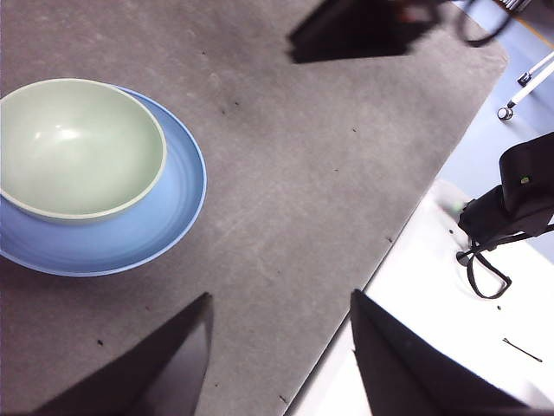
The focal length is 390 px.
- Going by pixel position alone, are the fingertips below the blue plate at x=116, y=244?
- Yes.
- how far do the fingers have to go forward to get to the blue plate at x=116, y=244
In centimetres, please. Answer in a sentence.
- Only counting the approach direction, the blue plate at x=116, y=244 is forward of the fingertip plane by 17.5 centimetres.
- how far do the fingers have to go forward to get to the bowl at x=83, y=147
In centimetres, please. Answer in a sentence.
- Only counting the approach direction, the bowl at x=83, y=147 is forward of the fingertip plane by 22.6 centimetres.
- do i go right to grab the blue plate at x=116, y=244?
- No
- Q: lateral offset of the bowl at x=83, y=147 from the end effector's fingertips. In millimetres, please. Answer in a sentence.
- Compared with the fingertips, the bowl at x=83, y=147 sits off to the side by 170 millimetres left.
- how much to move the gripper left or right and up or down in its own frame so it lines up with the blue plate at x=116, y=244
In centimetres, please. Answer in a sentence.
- To line the gripper up with the blue plate at x=116, y=244 in its own frame, it should move 13.2 centimetres left and 6.4 centimetres down.
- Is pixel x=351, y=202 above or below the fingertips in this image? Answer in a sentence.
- In the image, pixel x=351, y=202 is above the fingertips.
